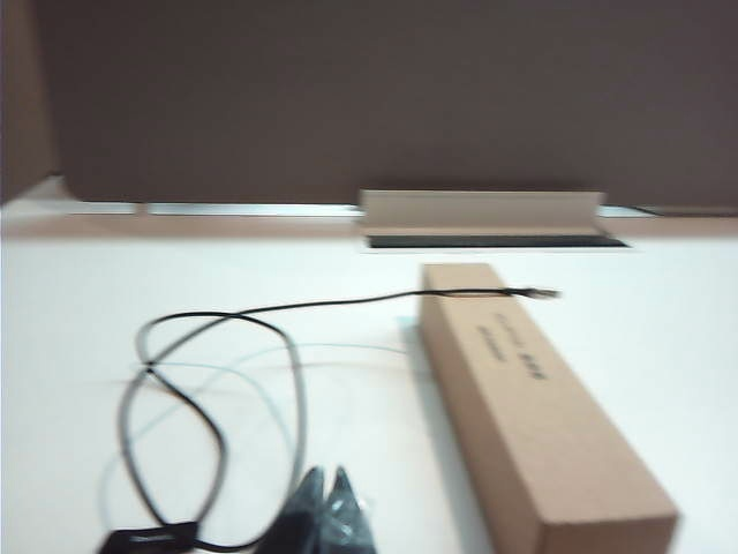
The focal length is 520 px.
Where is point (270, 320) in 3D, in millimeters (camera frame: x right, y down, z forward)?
(-105, 41, 506)

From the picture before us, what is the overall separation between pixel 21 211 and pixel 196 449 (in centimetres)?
61.1

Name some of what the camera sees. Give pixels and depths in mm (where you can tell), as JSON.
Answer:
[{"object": "charging cable", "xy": [211, 423]}, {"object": "box", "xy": [531, 404], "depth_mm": 299}]

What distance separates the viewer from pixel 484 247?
2.354ft

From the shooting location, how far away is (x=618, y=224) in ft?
2.76

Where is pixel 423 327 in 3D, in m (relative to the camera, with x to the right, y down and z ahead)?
(0.041, 0.044, 0.472)

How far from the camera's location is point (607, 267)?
67.5 centimetres

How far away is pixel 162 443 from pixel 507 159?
63.2cm

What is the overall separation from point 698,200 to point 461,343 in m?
0.72

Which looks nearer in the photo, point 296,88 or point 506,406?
point 506,406

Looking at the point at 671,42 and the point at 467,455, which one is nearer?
the point at 467,455

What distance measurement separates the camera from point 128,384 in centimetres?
40.5

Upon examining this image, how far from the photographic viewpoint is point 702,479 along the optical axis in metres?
0.34

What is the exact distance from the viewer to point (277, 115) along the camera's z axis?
72.3cm

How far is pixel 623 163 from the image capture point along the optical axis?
0.82 meters

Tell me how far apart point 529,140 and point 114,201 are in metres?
0.61

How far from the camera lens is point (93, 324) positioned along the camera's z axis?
19.00 inches

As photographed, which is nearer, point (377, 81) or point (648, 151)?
point (377, 81)
